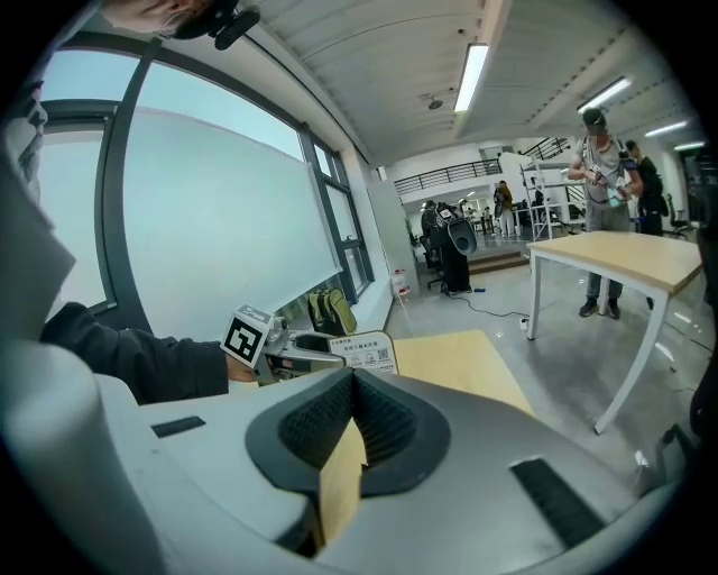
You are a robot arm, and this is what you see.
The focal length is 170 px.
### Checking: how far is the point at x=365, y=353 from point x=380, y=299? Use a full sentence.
From the point at x=365, y=353 to point x=380, y=299 it is 165 centimeters.

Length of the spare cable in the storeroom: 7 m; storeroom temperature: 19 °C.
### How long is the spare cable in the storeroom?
The spare cable in the storeroom is 7 m long.

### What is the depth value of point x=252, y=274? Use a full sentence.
The camera sees point x=252, y=274 at a depth of 86 centimeters.

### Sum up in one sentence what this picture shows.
A wide-angle view over a gripper's jaws shows a bright indoor workspace with tables, large windows and several people.

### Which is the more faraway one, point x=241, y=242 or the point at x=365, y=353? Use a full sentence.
Looking at point x=241, y=242 and the point at x=365, y=353, the one further back is point x=241, y=242.

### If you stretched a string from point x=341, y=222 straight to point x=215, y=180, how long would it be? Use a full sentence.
distance from point x=341, y=222 to point x=215, y=180 is roughly 153 centimeters

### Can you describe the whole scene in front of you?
A grey gripper with dark textured pads is in the foreground, above a light wooden surface, with a person's dark-sleeved arm and a black-and-white square marker to the left. Beyond it is a bright, open indoor space with large windows, a wooden-topped table with white legs, and several people. One person standing behind the table wears a cap and holds something in their hands.

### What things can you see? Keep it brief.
Gripper, square marker, tables, people, windows, green bag, ceiling lights, railing

